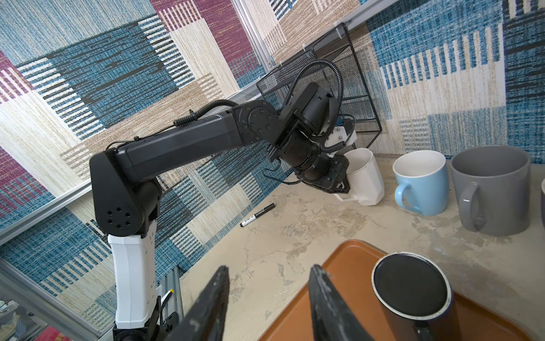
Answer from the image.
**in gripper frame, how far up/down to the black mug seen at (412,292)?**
down by 13.3 cm

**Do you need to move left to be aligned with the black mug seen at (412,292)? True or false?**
false

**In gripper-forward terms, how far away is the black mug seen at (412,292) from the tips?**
7.4 cm

